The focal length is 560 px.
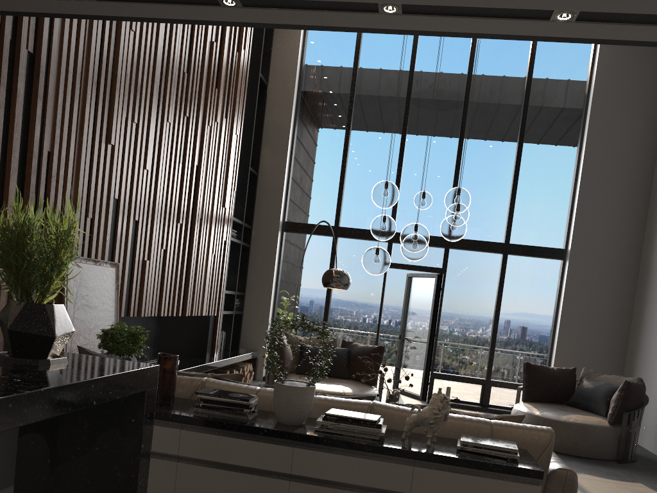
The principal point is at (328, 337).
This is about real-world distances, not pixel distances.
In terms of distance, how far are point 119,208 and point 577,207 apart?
6.31 m

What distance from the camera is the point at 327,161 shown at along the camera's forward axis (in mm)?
8766

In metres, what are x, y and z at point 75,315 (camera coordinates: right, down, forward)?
(-1.83, -0.16, 4.06)

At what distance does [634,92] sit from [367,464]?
25.3 feet

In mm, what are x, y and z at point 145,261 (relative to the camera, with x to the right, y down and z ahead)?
(-1660, -692, 5090)

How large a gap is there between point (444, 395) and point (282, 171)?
260 inches

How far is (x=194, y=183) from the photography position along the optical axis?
5.90 m

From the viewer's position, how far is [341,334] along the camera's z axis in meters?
8.85

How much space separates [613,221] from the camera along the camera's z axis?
7.93m

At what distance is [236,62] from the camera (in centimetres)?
670

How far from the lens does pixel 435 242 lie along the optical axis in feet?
27.8

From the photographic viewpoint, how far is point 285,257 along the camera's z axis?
893 cm

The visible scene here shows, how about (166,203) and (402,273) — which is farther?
(402,273)

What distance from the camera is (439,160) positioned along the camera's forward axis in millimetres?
8504

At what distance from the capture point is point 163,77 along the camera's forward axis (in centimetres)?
500

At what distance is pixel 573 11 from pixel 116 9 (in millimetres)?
2129

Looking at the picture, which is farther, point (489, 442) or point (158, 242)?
point (158, 242)

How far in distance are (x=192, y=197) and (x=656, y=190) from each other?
6.19 m

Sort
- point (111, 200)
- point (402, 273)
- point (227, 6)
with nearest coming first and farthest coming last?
point (227, 6) → point (111, 200) → point (402, 273)

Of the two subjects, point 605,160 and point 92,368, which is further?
point 605,160

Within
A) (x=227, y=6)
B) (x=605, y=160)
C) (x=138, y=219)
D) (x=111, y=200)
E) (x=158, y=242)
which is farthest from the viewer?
(x=605, y=160)

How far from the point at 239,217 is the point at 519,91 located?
4.53 metres

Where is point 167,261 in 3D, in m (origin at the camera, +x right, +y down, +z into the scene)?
(-1.58, -0.75, 5.53)
